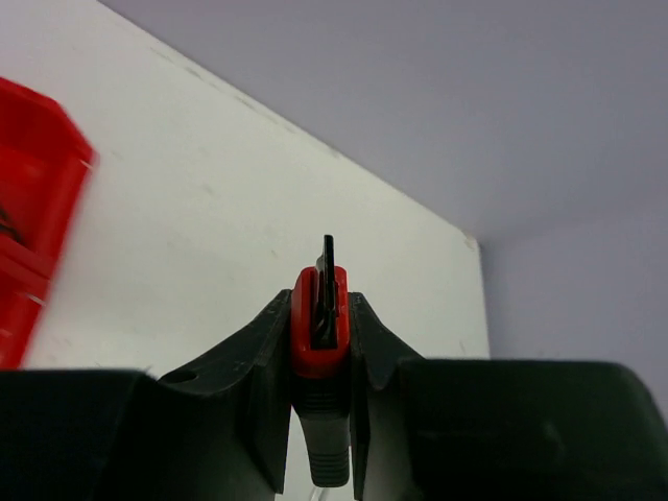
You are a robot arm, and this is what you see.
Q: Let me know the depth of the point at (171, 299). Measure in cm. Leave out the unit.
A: 39.7
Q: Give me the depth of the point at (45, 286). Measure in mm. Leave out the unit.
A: 296
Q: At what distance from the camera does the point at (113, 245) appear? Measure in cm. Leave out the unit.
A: 37.3
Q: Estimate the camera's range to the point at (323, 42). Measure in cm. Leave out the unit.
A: 46.6
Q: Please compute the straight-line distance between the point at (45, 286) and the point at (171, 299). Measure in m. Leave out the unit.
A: 0.116
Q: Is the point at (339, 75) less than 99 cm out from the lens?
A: Yes
